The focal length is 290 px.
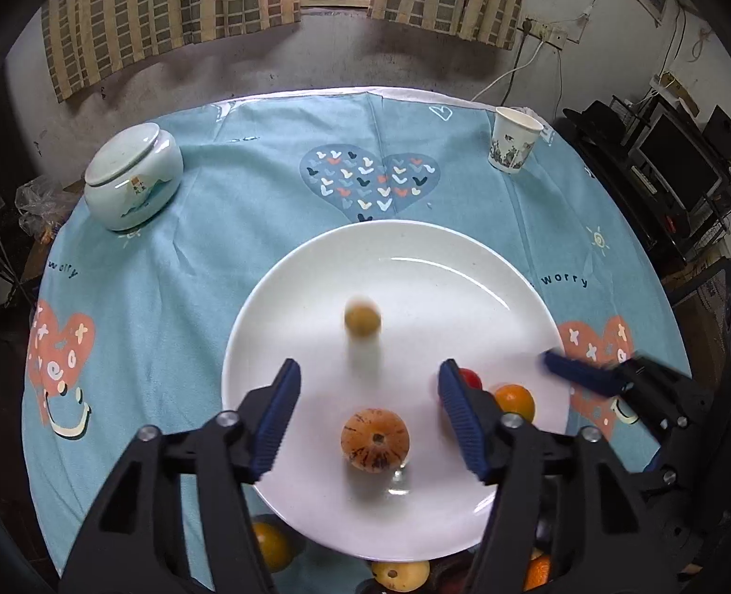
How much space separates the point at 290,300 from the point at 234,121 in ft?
1.110

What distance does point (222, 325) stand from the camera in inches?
8.28

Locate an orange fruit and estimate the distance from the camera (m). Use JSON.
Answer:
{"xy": [515, 400], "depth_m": 0.168}

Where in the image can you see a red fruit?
(471, 379)

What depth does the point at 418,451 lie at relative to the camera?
18.0 cm

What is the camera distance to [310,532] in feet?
0.413

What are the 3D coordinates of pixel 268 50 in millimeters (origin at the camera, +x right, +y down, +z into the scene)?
(-300, -751, 603)

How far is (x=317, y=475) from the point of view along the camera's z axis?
165 millimetres

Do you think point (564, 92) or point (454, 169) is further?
point (564, 92)

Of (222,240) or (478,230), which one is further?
(478,230)

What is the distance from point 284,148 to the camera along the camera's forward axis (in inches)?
12.50

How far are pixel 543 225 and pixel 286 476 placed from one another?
1.229ft

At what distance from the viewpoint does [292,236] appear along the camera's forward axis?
0.261m

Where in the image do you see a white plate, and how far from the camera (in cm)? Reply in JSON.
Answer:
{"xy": [416, 255], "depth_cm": 24.1}

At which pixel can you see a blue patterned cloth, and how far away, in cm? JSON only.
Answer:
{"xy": [181, 297], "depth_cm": 21.6}

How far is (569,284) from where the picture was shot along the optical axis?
266 mm

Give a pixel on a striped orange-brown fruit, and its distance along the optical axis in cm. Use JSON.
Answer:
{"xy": [374, 440], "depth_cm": 15.2}

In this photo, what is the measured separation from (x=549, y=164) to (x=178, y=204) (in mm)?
552

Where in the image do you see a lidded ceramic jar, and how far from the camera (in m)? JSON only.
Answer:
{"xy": [134, 177], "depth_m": 0.205}

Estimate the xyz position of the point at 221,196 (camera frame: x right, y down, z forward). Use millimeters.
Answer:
(-160, -111, 277)

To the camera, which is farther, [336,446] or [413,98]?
[413,98]

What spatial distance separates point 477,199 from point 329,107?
26.6 cm

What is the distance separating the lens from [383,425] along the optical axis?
15.7 cm
